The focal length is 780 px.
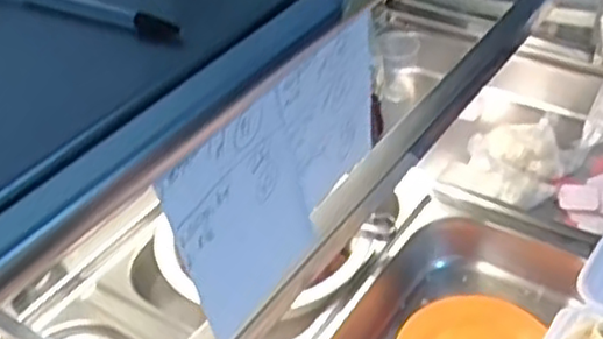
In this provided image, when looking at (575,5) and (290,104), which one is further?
(575,5)

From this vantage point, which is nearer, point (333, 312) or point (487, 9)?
point (333, 312)

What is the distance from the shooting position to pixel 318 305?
2.834ft

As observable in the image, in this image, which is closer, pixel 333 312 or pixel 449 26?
pixel 333 312

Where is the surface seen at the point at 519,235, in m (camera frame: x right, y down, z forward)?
(0.250, 0.076, 0.887)

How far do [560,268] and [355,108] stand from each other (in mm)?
507

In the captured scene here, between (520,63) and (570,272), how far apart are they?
393 mm

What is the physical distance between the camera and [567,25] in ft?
3.795

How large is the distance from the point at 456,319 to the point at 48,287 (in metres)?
0.459

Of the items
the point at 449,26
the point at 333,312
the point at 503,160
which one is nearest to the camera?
the point at 333,312

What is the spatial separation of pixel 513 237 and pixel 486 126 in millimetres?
379

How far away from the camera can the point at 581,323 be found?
73.0cm

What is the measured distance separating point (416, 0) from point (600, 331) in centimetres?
70.1

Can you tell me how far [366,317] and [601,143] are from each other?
42.5 cm

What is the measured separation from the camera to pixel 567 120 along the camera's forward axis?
1.100 meters

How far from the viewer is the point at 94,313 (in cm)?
84.7

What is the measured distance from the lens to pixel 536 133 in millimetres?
1053

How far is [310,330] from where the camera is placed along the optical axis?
84.3 centimetres

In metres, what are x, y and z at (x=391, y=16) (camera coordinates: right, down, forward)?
(0.147, -0.248, 1.260)

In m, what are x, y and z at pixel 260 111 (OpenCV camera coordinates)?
(-0.020, -0.028, 0.376)

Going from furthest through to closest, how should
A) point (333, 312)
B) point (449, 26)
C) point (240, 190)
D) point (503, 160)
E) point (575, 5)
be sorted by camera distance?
point (449, 26) > point (575, 5) > point (503, 160) > point (333, 312) > point (240, 190)

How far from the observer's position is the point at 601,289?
2.665 feet

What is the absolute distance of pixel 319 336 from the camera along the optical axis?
83.3cm
